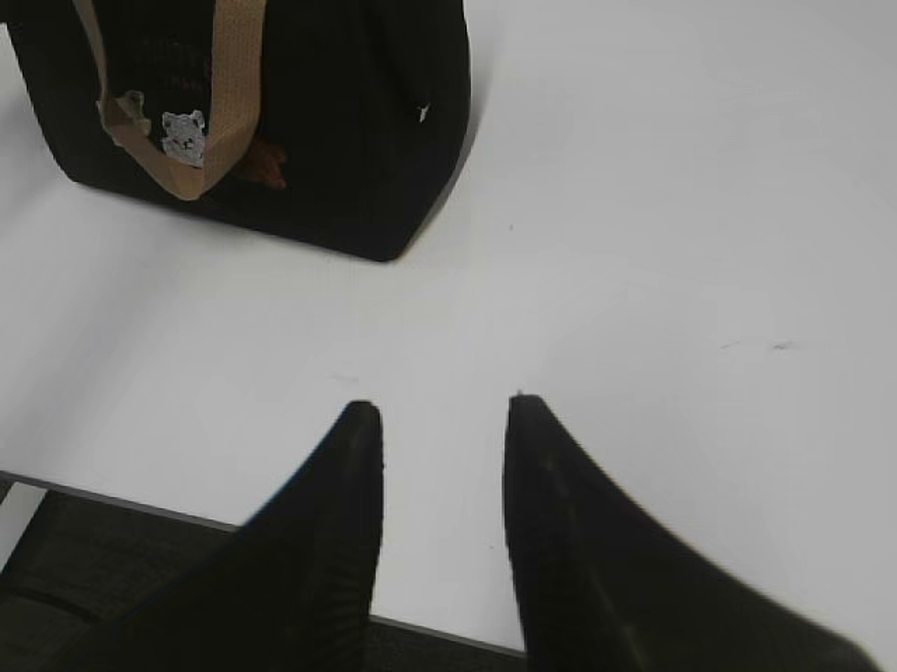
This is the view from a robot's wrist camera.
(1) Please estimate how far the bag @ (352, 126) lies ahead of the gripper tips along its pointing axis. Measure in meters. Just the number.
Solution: 0.261
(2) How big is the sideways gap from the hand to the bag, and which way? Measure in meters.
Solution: left: 0.042
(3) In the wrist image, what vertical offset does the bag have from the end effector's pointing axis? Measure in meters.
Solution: up: 0.013
